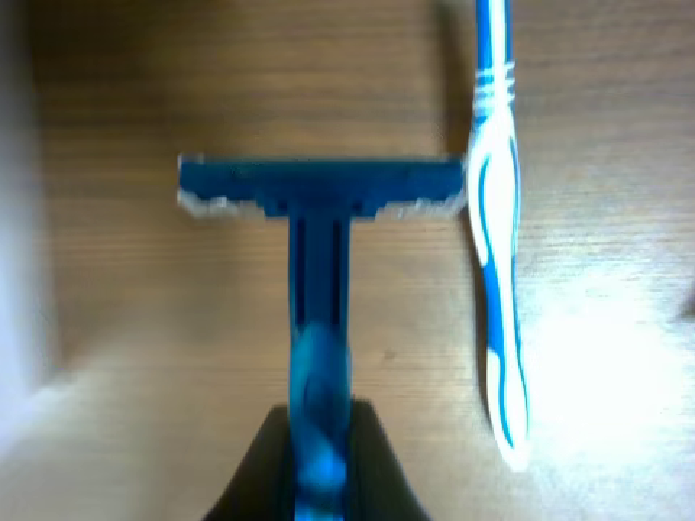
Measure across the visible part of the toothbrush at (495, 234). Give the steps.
Physical span ≈ 1.4 cm
Endpoints: (474, 236), (516, 234)
Span in pixels = √((516 - 474)² + (236 - 234)²) = 42 px
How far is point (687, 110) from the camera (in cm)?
13.9
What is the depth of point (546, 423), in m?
0.184
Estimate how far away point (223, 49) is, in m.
0.148
